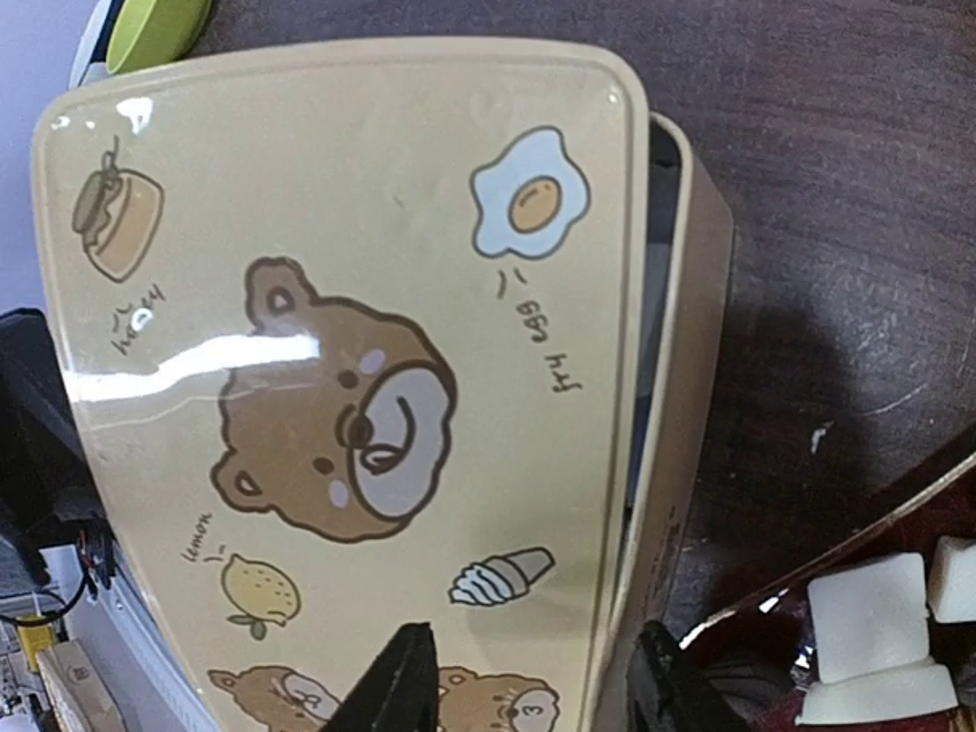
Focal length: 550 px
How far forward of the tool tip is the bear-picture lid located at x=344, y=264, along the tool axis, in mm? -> ~19 millimetres
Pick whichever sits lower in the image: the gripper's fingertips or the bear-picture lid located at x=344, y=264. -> The gripper's fingertips
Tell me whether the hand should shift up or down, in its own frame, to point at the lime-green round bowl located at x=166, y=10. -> Up
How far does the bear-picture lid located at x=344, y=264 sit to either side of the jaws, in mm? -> Left: 30 millimetres
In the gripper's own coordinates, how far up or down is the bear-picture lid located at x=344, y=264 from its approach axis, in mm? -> Up: 67 millimetres
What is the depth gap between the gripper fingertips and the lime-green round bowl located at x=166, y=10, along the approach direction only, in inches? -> ~10.5 inches
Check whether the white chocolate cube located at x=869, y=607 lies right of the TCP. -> Yes
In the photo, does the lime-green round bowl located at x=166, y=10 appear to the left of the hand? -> Yes
